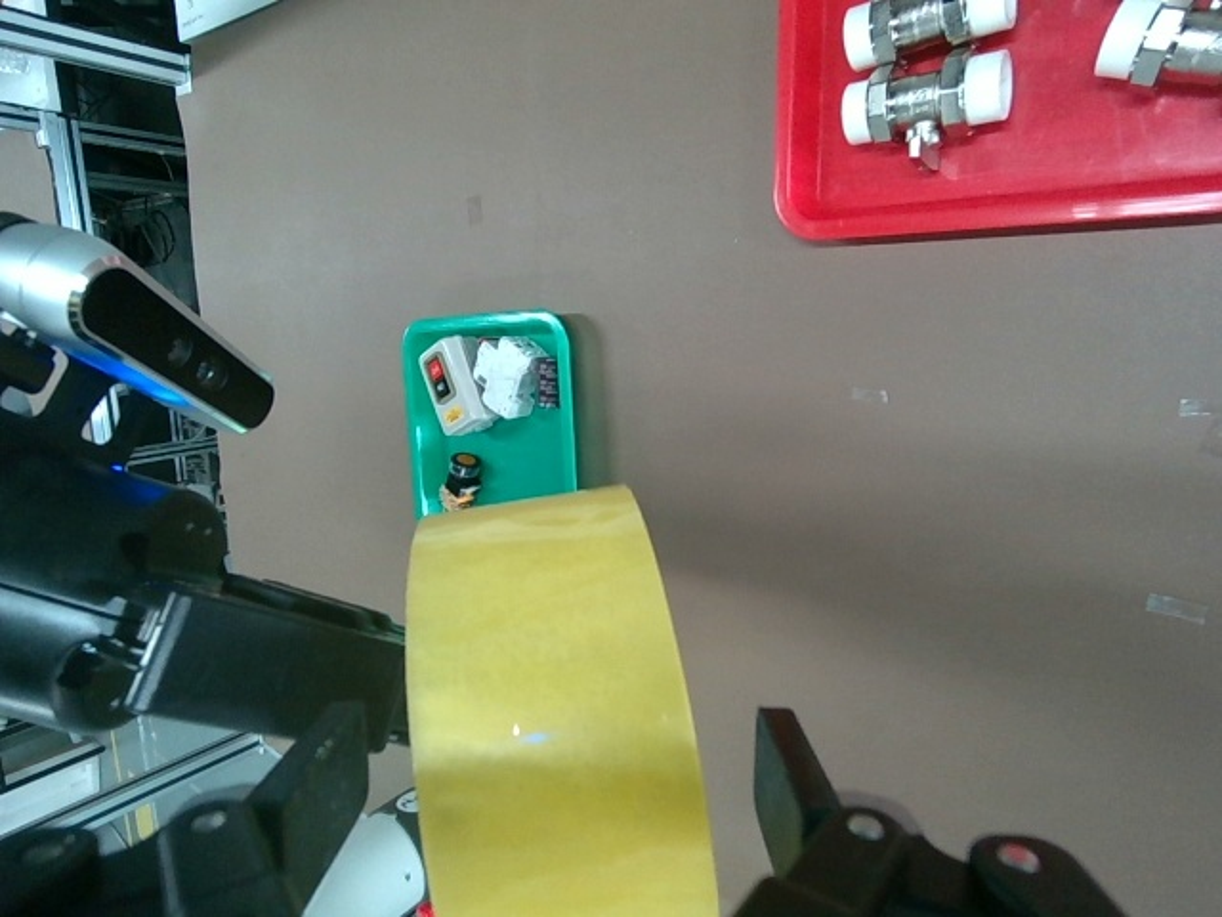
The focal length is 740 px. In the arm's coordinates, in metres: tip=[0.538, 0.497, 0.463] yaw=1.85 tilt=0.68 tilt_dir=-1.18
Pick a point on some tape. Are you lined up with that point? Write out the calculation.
Tape: pixel (548, 715)
Spot straight below the gripper: (567, 730)
Offset right in the image ≈ 0.017 m, after correcting for the viewing angle (in raw pixels, the point is left of the landing spot)
Offset up in the image ≈ 0.020 m
Image right, in the arm's axes = (cos(yaw), sin(yaw)) = (cos(1.85), sin(1.85)) = (-0.276, 0.961)
Image up, in the arm's axes = (-sin(yaw), cos(yaw)) = (-0.961, -0.276)
Move = offset right × image right + offset up × image up = 0.017 × (-0.276, 0.961) + 0.020 × (-0.961, -0.276) = (-0.024, 0.011) m
New position = tip + move = (0.538, 0.497) + (-0.024, 0.011) = (0.514, 0.508) m
Length of the move = √((-0.024)² + 0.011²) = 0.026 m
Lined up (within 0.02 m)? 0.026 ≥ 0.02, so no
